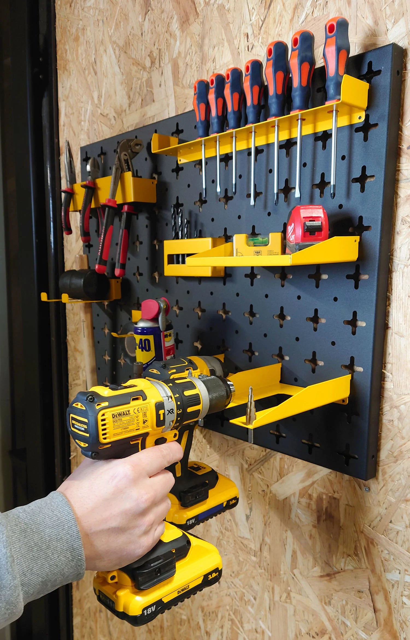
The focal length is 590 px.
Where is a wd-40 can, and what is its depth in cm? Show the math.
Location: (154, 333)
Opposite edges: (144, 370), (157, 299)
Size in the image = sqrt((157 - 144)^2 + (370 - 299)^2) = 72 px
Physical size: about 9.6 cm
Depth = focal length * physical size / size in the image = 590 * 9.6 / 72 = 78.7 cm
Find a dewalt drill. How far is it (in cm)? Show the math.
Location: (127, 437)
Opposite edges: (144, 379), (155, 616)
Size in the image = sqrt((155 - 144)^2 + (616 - 379)^2) = 237 px
Physical size: about 23.5 cm
Depth = focal length * physical size / size in the image = 590 * 23.5 / 237 = 58.5 cm
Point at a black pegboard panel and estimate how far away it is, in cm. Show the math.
Location: (273, 285)
Opposite edges: (270, 448), (318, 70)
Size in the image = sqrt((318 - 270)^2 + (448 - 70)^2) = 381 px
Physical size: about 44.0 cm
Depth = focal length * physical size / size in the image = 590 * 44.0 / 381 = 68.1 cm
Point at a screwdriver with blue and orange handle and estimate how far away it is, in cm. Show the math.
Location: (336, 76)
Opposite edges: (332, 198), (338, 16)
Size in the image = sqrt((338 - 332)^2 + (198 - 16)^2) = 182 px
Physical size: about 17.9 cm
Depth = focal length * physical size / size in the image = 590 * 17.9 / 182 = 58.0 cm
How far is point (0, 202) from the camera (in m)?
1.126
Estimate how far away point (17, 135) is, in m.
1.081
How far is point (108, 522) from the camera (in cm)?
52.9
